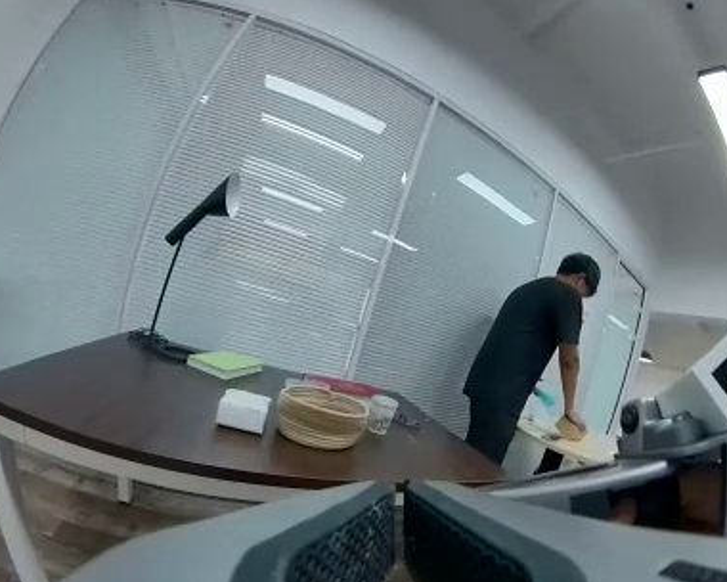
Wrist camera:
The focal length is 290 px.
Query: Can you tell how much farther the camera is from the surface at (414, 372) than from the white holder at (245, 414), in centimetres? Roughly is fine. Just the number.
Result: 95
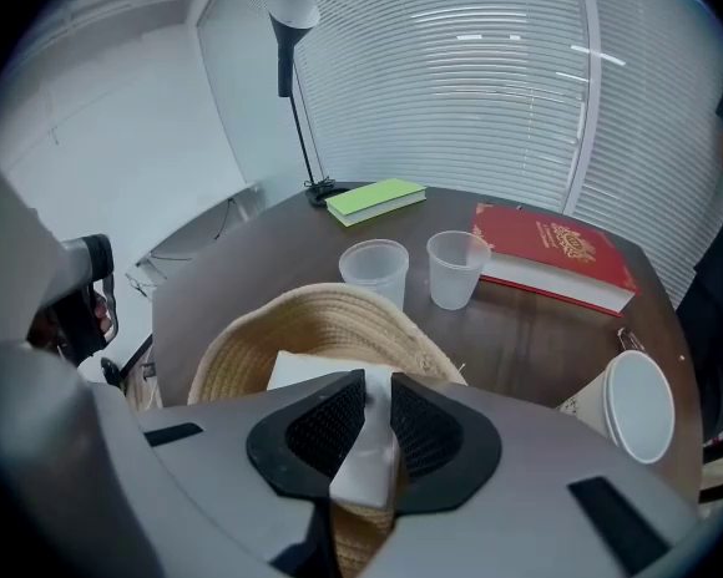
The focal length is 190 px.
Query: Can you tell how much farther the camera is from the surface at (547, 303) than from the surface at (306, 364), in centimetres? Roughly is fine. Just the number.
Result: 6
